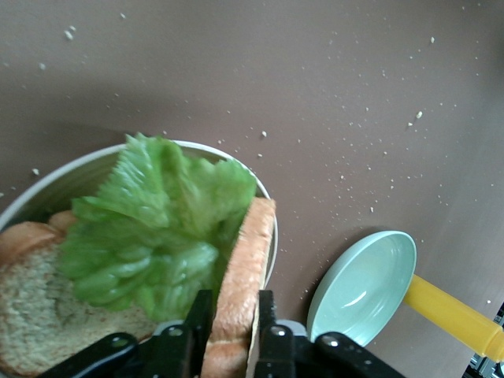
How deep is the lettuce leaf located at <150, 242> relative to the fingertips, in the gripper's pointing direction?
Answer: 0.6 centimeters
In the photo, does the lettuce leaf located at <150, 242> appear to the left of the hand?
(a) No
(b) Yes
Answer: b
